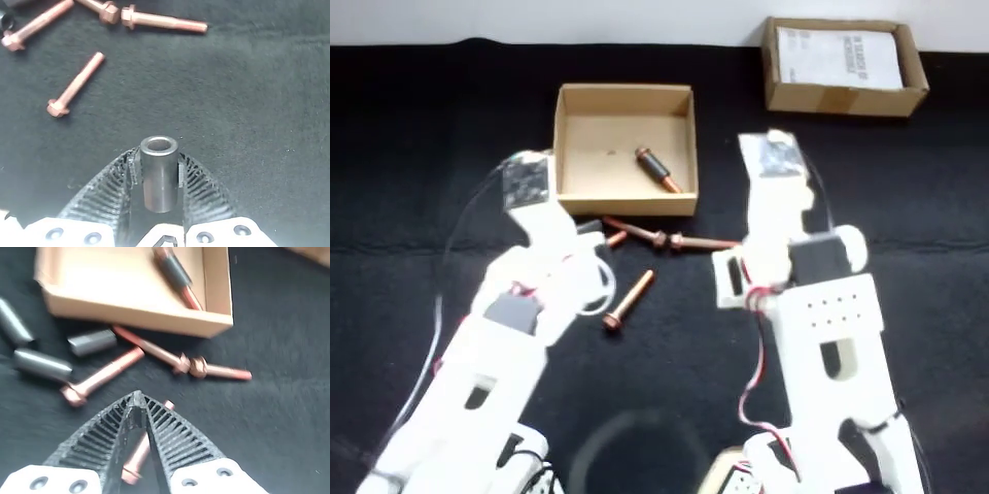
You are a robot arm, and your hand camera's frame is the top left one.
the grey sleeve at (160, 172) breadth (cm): 2
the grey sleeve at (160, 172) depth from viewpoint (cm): 12
